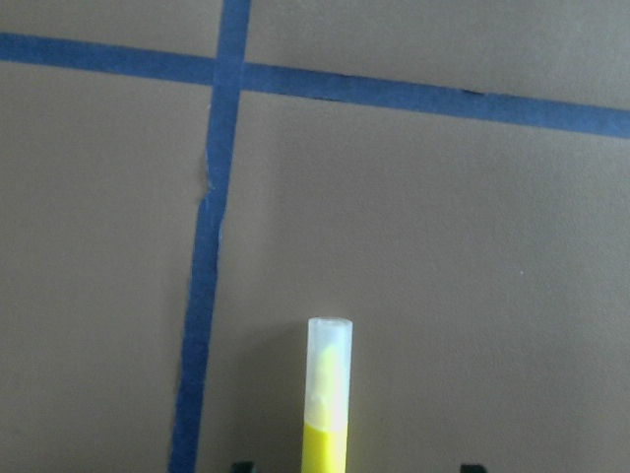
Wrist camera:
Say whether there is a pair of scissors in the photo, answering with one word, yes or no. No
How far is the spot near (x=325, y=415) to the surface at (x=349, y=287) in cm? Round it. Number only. 4
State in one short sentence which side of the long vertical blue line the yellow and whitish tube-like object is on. The tube-like object is to the right of the vertical blue line.
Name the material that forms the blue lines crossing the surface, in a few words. Blue tape
